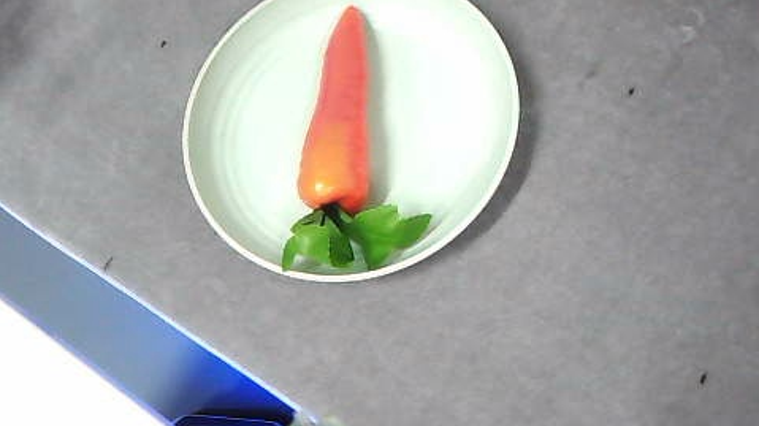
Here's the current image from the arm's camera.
Could you estimate how far the plate at (441, 70) is from the camera? Report lengths in cm.
Approx. 43.4 centimeters.
Now find how far the plate at (441, 70) is from the carrot at (331, 182). Report lengths in cm.
Approx. 11.0 centimeters.
What's the actual width across the plate at (441, 70)? Report lengths in cm.
Approx. 19.8 centimeters.
